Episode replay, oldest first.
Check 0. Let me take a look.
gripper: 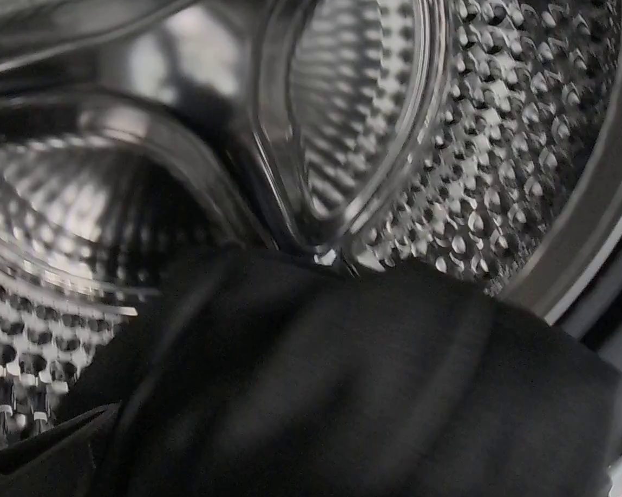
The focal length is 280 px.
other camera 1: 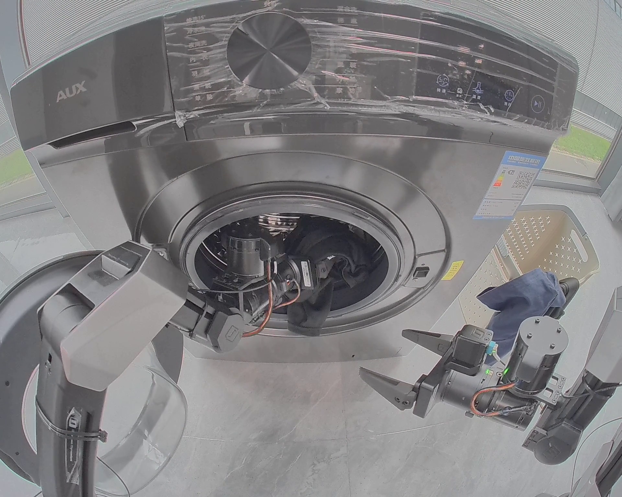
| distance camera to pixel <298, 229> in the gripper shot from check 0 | 29.9 centimetres. |
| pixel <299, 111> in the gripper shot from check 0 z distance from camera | 21.6 centimetres. |
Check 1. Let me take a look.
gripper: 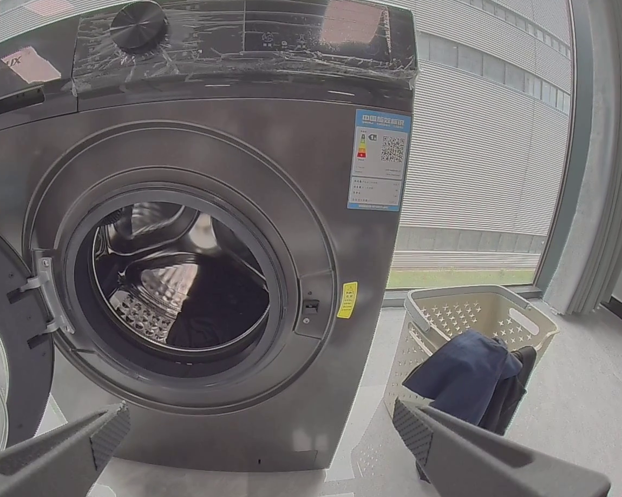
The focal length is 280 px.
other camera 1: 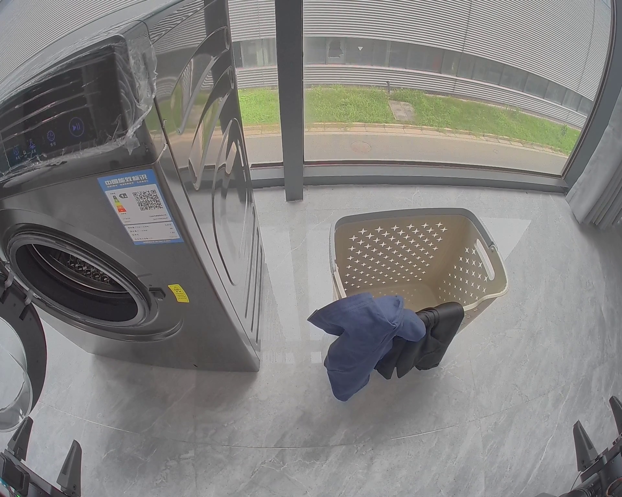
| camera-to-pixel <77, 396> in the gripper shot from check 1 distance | 36.4 centimetres. |
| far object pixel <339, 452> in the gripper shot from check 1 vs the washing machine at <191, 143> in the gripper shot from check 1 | Pixel <339, 452> in the gripper shot from check 1. |
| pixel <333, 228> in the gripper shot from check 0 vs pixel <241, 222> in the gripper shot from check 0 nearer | Pixel <241, 222> in the gripper shot from check 0. |
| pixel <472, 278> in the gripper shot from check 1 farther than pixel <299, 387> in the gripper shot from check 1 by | 104.2 centimetres. |
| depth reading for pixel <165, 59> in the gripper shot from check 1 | 22.5 centimetres. |
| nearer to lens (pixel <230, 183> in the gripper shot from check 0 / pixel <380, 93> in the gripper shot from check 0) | Pixel <230, 183> in the gripper shot from check 0. |
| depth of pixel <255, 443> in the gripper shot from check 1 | 46.0 centimetres. |
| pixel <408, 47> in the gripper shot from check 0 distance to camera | 24.9 centimetres. |
